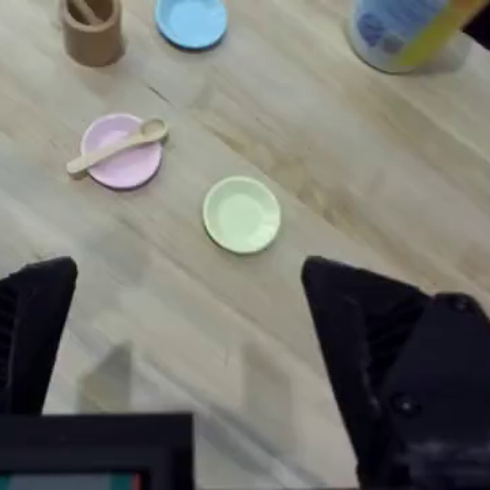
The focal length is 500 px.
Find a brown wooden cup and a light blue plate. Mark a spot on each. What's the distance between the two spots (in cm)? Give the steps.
Brown wooden cup: pixel (93, 31), depth ≈ 46.9 cm
Light blue plate: pixel (191, 21), depth ≈ 54.7 cm
Offset across the image ≈ 10.3 cm
Depth offset = 54.7 - 46.9 = 7.8 cm
Total distance = sqrt(offset across the image^2 + depth offset^2) = sqrt(10.3^2 + 7.8^2) = 12.9 cm
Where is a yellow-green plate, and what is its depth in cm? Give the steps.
Pixel: (241, 215)
Opposite edges: (202, 215), (281, 215)
Apparent span = 281 - 202 = 79 px
True span ≈ 8.1 cm
Distance = focal length * true span / apparent span = 500 * 8.1 / 79 = 51.3 cm
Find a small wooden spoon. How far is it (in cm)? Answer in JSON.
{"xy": [112, 147], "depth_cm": 48.6}
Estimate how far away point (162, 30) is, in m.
0.53
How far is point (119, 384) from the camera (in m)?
0.45
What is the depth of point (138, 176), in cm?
49.1
